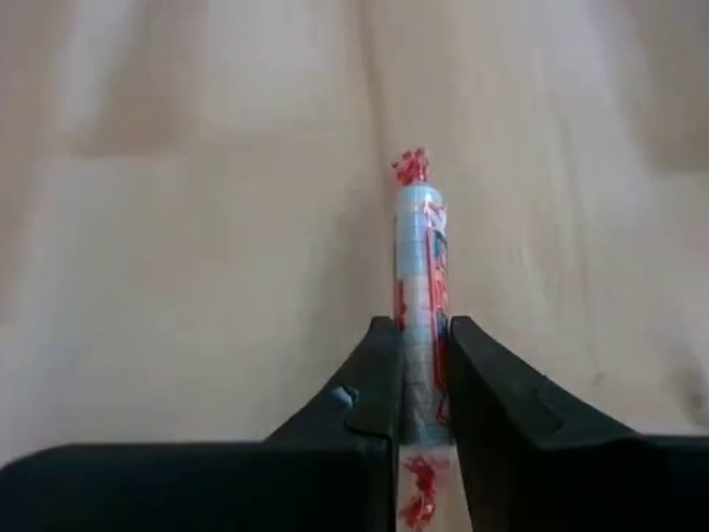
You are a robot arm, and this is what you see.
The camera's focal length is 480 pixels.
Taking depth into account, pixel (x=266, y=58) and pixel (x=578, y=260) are 11.6 cm apart.
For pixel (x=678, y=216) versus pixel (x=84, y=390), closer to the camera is pixel (x=84, y=390).
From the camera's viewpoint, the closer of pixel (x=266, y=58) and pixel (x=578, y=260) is pixel (x=578, y=260).
